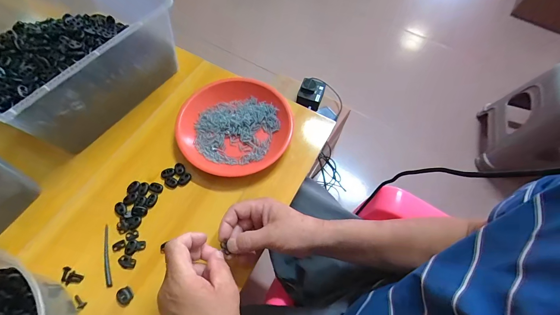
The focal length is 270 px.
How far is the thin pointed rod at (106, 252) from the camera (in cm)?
39.4
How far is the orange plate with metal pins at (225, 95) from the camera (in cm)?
47.6
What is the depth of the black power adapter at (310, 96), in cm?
82.9
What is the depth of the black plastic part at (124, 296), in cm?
36.8
